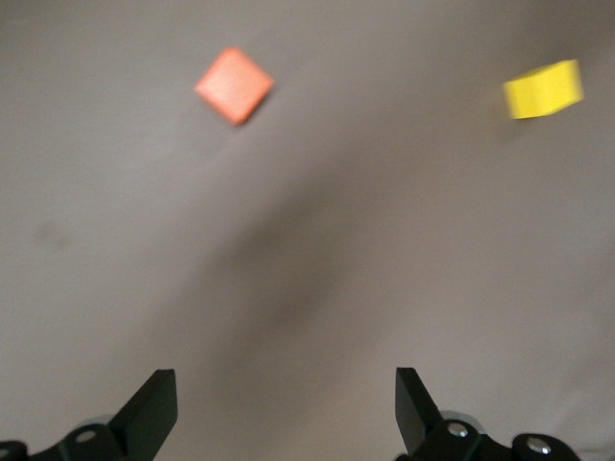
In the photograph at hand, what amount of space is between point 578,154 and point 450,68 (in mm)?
232

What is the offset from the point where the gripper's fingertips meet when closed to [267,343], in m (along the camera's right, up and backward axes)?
(-0.041, -0.069, -0.285)

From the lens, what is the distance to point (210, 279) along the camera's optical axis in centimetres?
41.8

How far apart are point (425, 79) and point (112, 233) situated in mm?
390

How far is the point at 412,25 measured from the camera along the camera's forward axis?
421mm

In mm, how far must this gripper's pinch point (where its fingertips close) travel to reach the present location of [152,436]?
58

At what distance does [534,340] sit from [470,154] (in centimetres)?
30.5

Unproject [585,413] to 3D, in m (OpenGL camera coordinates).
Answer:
(0.454, -0.295, -0.611)

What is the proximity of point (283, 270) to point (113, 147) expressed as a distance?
0.221 metres

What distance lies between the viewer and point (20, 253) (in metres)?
0.367

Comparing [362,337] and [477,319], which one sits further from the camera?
[477,319]

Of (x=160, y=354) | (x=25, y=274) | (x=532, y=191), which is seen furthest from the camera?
(x=532, y=191)

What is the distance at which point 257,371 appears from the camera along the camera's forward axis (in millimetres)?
452

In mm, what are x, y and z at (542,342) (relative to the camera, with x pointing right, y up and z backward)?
(350, -163, -558)

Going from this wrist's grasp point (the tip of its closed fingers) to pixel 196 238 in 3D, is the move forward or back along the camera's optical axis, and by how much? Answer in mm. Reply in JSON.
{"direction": "forward", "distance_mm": 242}

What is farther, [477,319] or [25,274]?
[477,319]

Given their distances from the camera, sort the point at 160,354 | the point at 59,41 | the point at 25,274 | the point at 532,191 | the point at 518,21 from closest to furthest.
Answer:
1. the point at 59,41
2. the point at 25,274
3. the point at 160,354
4. the point at 518,21
5. the point at 532,191

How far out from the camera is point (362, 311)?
472 mm

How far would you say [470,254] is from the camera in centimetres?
49.7

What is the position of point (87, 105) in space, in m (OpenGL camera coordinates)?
(-0.216, 0.126, -0.358)

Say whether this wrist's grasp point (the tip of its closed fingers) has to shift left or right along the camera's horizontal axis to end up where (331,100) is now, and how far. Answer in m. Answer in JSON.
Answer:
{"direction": "right", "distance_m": 0.033}

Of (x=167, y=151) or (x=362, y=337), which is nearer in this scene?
(x=167, y=151)

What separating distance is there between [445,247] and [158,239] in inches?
13.79

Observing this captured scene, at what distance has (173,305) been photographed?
41.3 cm

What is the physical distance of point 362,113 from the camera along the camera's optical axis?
1.397 ft

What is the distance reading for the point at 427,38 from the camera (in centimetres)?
42.9

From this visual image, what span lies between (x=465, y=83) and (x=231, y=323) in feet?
1.321
